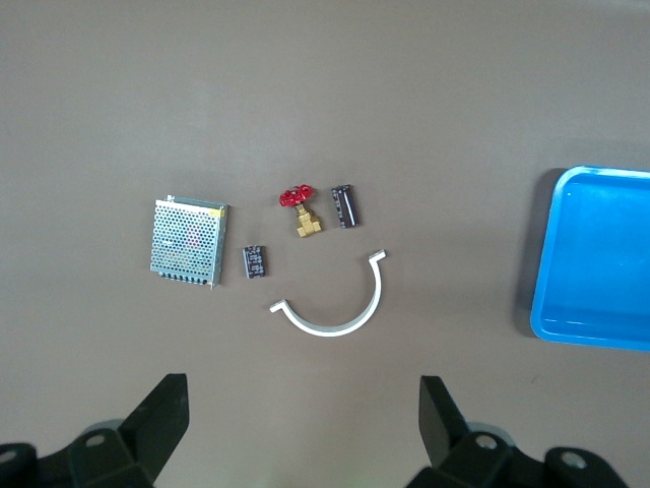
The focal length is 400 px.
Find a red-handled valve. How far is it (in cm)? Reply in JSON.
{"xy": [302, 210], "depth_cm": 58.5}
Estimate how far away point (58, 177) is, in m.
0.62
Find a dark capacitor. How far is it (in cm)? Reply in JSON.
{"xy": [345, 203], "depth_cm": 58.1}
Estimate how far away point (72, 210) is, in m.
0.63
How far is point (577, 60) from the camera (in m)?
0.56
